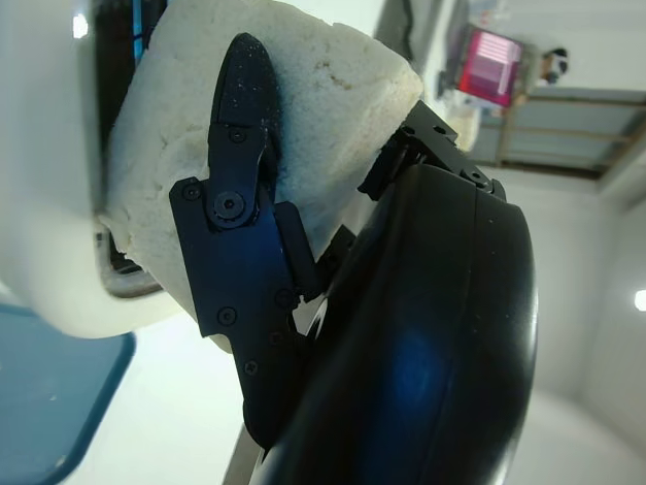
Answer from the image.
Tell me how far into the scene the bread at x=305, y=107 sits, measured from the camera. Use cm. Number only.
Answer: 9.4
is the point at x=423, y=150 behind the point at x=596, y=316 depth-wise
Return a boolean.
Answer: False
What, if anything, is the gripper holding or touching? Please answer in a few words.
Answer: A slice of white bread
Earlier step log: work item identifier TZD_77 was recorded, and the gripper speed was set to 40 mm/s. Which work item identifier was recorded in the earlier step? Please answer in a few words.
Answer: TZD_77
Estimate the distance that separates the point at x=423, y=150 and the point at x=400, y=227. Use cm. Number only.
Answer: 4.2
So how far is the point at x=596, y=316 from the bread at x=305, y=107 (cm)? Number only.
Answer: 451.2
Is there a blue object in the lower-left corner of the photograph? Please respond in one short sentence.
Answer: Yes, a blue object is visible in the lower-left corner.
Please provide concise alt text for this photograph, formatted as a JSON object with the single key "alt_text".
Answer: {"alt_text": "Wrist-camera view of a black robotic gripper at work in a bright, white room"}
